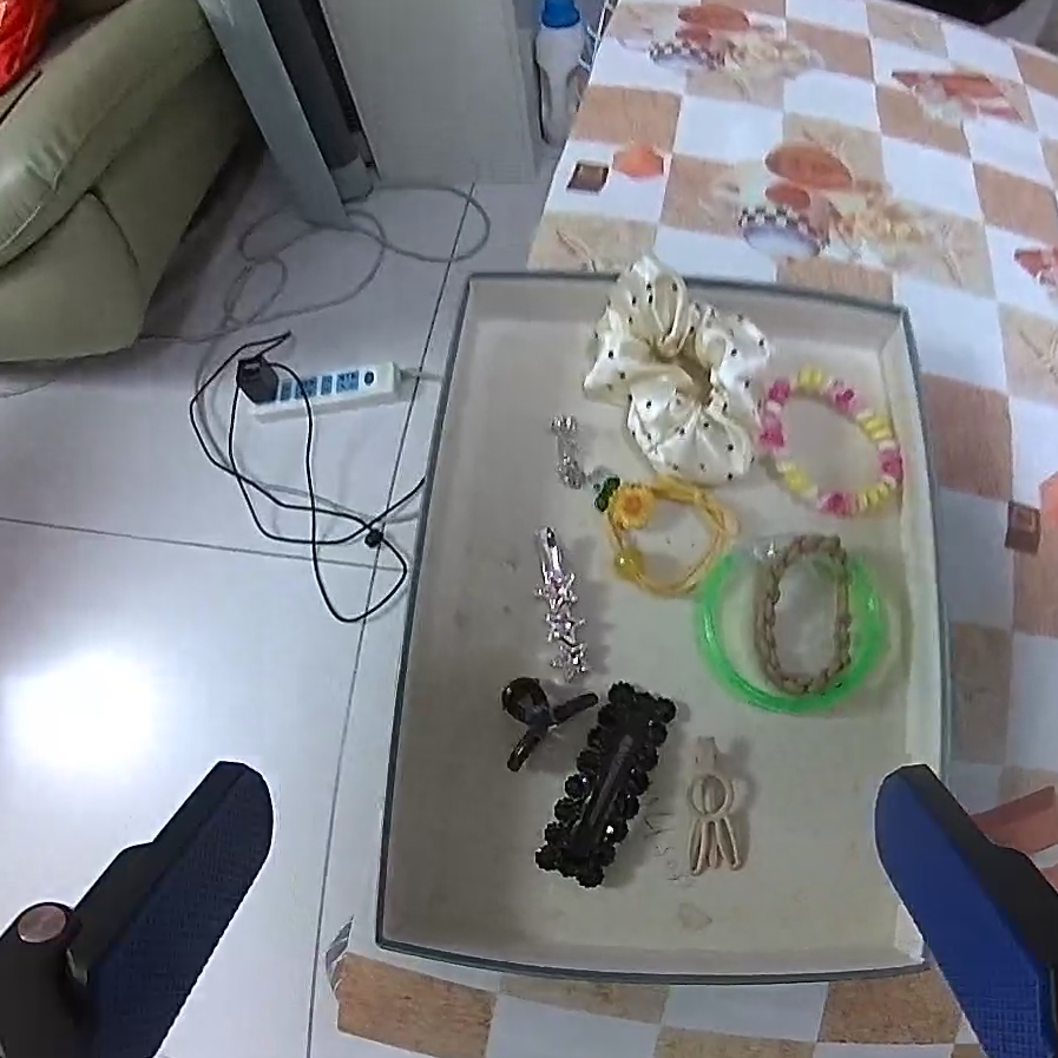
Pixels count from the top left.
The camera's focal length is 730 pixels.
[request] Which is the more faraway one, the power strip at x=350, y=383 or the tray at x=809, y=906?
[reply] Farther: the power strip
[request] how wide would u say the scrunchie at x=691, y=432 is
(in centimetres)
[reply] Best guess: 8.5 centimetres.
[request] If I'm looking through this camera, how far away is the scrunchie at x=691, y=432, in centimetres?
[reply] Estimated at 30.1 centimetres.
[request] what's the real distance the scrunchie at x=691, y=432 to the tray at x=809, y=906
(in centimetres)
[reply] About 20.3 centimetres apart.
